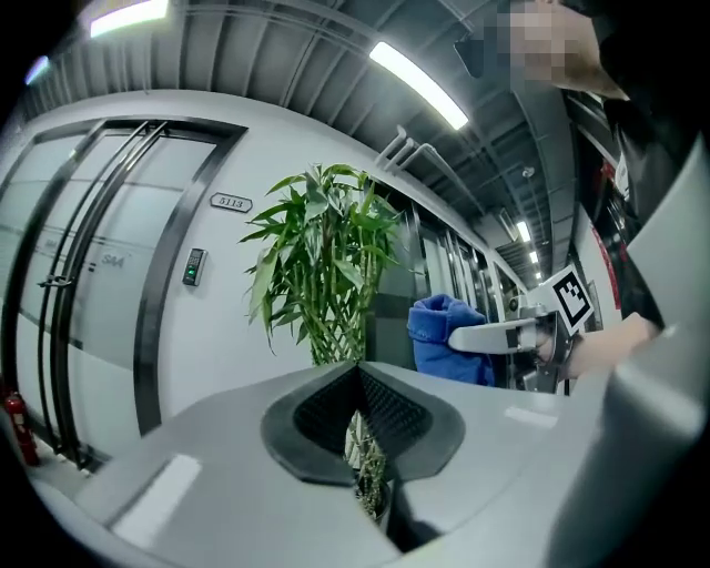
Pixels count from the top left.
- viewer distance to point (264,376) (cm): 70.2
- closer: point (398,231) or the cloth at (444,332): cloth at (444,332)
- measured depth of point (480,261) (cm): 269.0
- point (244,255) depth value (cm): 80.3
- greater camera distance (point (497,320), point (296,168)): point (497,320)
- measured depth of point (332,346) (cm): 51.2
